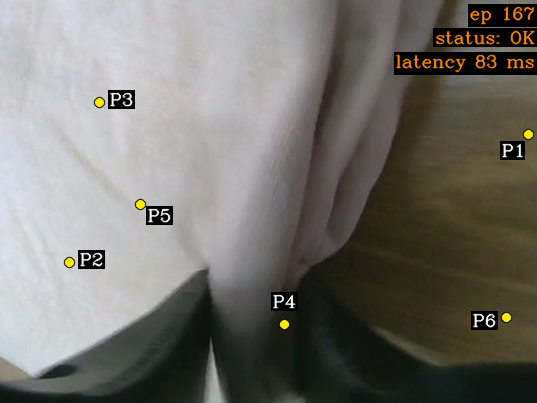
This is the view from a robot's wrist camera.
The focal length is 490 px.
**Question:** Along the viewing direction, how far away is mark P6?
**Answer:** 0.120 metres.

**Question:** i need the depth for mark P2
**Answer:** 0.198 metres.

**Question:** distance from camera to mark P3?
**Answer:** 0.159 metres.

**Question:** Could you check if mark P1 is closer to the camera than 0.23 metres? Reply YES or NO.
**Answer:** YES.

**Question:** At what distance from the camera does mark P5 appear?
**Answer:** 0.161 metres.

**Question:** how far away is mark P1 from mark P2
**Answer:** 0.172 metres.

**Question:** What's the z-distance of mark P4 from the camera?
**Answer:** 0.132 metres.

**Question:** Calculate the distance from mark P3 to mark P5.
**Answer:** 0.036 metres.

